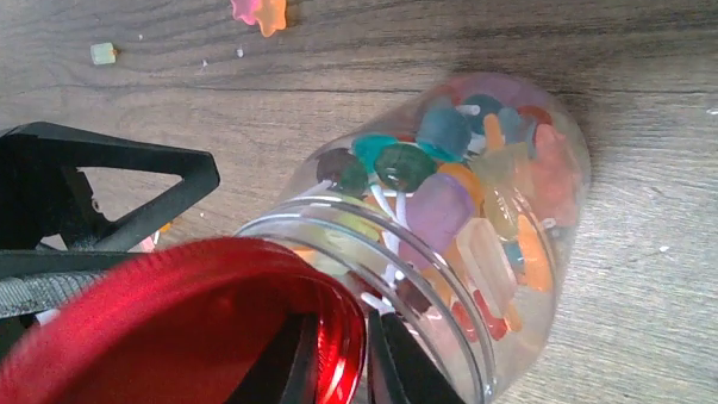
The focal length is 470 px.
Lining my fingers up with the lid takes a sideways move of 2.8 cm to the left.
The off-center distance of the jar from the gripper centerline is 2.5 cm to the right.
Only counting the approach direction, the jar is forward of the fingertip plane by 3.2 cm.
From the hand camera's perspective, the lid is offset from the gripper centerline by 0.5 cm up.
